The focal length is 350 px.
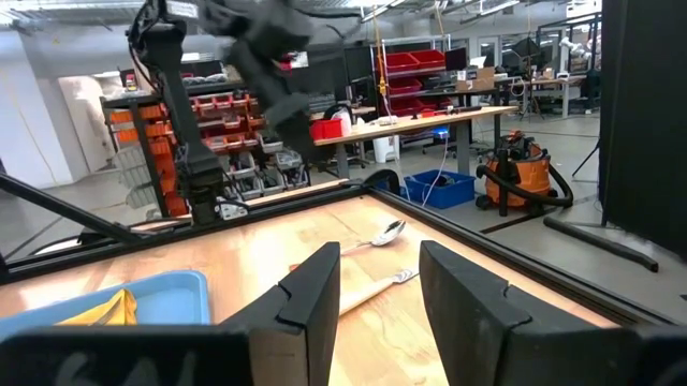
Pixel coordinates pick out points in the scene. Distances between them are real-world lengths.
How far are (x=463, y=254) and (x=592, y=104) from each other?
5.53 meters

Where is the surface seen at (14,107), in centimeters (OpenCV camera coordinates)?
(-398.8, -104.7, 416.1)

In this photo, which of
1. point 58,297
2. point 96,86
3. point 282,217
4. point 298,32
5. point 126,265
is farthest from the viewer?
point 96,86

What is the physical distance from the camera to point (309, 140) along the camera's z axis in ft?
1.59

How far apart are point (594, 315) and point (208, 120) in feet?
7.24

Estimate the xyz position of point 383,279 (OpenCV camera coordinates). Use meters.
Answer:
(0.053, 0.115, 0.469)

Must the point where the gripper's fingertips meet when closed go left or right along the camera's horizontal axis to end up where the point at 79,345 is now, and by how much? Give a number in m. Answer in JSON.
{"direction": "left", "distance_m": 0.038}

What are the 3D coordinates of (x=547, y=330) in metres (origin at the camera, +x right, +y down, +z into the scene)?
(0.033, 0.022, 0.056)

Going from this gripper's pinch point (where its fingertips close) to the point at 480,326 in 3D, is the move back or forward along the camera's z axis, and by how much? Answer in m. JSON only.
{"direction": "back", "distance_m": 0.042}

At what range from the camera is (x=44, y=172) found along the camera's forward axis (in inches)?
172.62

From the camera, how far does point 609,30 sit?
1804 mm

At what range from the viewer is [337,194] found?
81.6cm

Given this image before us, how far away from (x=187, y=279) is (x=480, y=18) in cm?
560.6

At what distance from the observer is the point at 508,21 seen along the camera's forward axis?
5.01m

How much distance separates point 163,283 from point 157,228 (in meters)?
0.28

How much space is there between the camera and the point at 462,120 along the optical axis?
2.86m

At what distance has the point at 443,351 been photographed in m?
0.09

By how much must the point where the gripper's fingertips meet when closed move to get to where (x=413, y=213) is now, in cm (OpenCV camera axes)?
(12.3, 1.9, 56.3)

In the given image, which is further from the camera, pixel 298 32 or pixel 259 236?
pixel 259 236

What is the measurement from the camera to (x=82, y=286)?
55.7 cm

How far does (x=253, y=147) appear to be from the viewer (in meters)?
2.23

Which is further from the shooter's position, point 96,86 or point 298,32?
point 96,86

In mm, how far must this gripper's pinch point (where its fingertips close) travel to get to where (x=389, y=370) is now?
255

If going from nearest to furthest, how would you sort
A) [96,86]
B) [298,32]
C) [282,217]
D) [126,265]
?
[298,32] → [126,265] → [282,217] → [96,86]

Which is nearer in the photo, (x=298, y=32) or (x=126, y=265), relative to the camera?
(x=298, y=32)

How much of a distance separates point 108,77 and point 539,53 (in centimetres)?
587.9

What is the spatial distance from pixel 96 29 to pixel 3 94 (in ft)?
4.35
